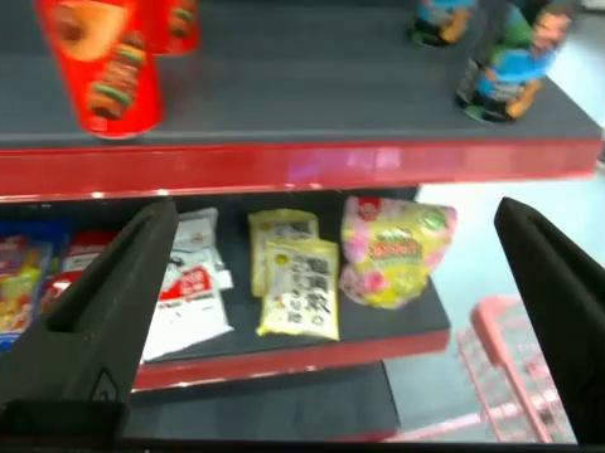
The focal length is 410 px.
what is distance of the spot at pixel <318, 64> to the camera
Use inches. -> 17.5 inches
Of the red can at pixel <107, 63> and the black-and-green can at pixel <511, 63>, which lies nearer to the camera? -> The red can
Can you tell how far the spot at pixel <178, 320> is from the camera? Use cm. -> 65.6 centimetres
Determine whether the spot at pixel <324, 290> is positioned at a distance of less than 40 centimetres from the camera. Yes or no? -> No
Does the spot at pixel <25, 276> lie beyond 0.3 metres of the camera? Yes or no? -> Yes
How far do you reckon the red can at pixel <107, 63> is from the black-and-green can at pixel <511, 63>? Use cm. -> 31.9 centimetres
